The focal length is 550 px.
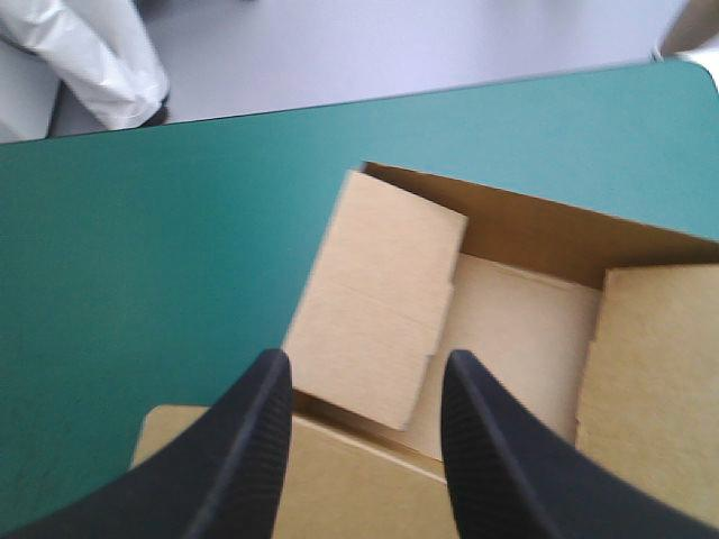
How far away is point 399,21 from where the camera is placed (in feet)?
5.074

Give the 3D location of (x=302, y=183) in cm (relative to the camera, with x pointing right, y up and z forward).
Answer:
(-5.7, 6.2, 57.3)

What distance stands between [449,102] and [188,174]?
0.291 meters

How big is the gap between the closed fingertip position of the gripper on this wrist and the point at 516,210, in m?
0.305

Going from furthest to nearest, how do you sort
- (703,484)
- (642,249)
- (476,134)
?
1. (476,134)
2. (642,249)
3. (703,484)

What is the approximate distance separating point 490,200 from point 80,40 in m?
1.276

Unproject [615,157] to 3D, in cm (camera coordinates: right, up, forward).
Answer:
(24.1, 8.1, 52.4)

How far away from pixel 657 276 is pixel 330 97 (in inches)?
47.78

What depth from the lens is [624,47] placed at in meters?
1.390

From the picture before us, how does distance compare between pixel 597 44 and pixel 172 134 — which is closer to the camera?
pixel 172 134

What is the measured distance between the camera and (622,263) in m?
0.419

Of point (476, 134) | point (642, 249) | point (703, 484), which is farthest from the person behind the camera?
point (476, 134)

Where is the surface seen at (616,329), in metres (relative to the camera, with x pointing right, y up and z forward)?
(0.187, -0.062, 0.405)

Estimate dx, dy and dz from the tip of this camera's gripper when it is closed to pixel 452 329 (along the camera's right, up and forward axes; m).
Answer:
(0.080, -0.042, 0.359)

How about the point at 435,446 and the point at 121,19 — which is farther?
the point at 121,19

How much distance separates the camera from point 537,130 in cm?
55.1

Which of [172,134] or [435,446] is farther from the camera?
[172,134]

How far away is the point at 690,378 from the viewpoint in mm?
343

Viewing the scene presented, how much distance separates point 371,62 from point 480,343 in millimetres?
1193

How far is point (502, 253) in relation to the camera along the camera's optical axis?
476 millimetres

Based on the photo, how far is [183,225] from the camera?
22.62 inches

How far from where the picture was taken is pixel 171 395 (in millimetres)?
492

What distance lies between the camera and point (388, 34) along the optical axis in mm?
1537

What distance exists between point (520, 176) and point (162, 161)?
1.256 ft

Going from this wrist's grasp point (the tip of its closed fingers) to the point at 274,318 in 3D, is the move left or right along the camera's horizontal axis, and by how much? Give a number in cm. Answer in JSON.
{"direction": "left", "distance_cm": 7.8}

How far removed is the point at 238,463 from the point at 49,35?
1462 mm

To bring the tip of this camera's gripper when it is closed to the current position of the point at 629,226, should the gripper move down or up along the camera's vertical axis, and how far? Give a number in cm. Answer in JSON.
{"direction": "up", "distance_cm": 4.4}
